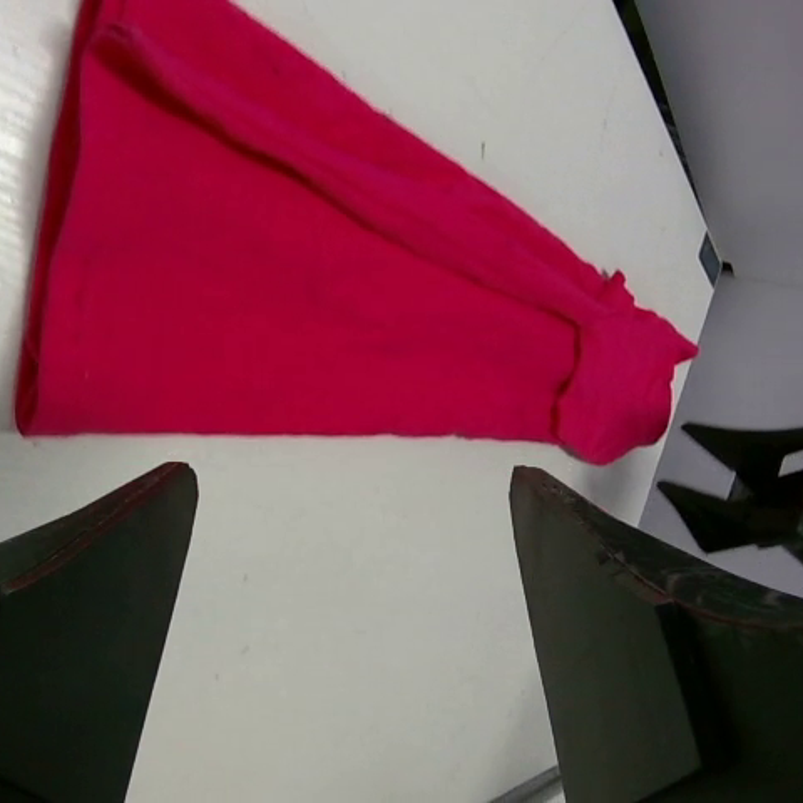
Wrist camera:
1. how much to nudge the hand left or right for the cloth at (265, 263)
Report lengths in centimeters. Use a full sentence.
Lining my fingers up with the cloth takes a sideways move of 4.4 centimetres left.
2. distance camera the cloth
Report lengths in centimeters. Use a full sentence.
The distance from the camera to the cloth comes out to 29.1 centimetres.
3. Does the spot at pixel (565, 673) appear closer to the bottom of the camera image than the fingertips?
Yes.
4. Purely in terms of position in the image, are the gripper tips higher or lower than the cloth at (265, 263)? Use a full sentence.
In the image, the gripper tips appear lower than the cloth at (265, 263).
